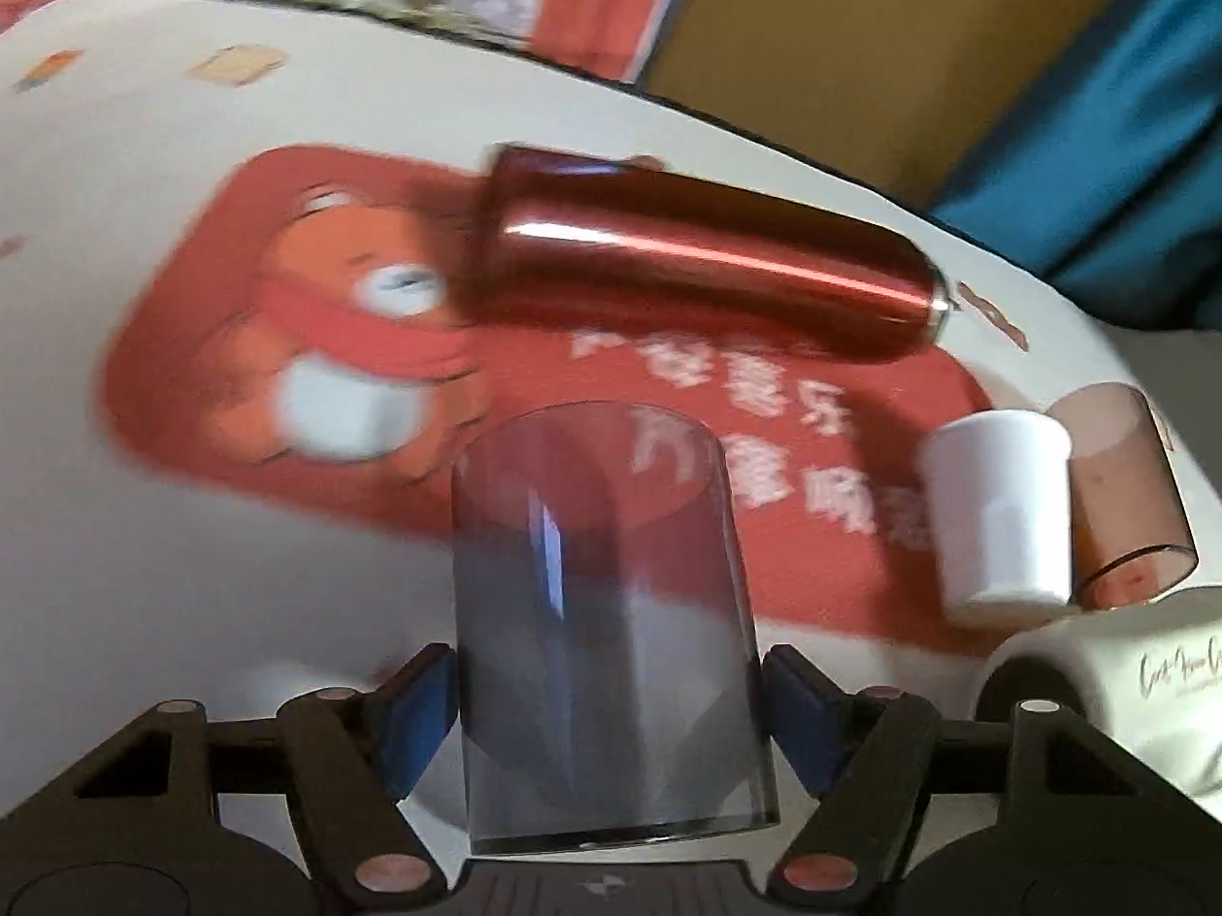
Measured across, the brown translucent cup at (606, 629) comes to 5.4 cm.
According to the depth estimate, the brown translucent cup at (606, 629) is 12.0 cm from the camera.
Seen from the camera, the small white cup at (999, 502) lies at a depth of 23.0 cm.
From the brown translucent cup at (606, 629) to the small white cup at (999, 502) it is 17.7 cm.
